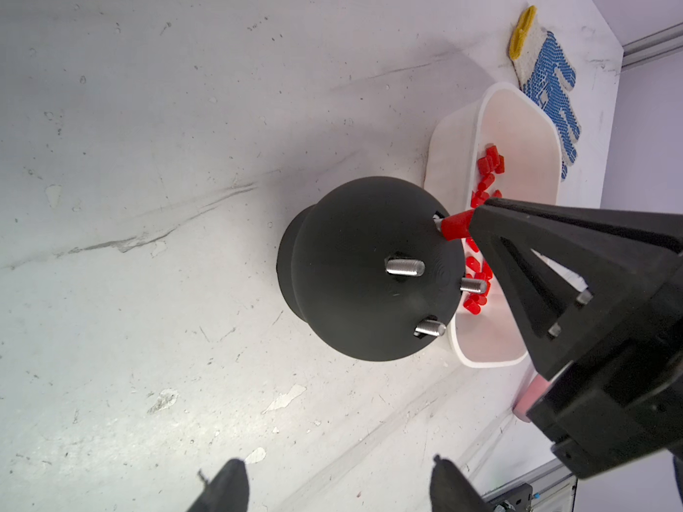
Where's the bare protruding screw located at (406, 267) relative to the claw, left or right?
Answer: Right.
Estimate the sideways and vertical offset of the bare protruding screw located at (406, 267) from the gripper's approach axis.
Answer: Right by 1.3 in, up by 0.8 in.
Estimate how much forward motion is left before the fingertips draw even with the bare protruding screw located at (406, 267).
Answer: 3.8 in.
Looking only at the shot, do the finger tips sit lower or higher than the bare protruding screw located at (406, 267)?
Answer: Lower.
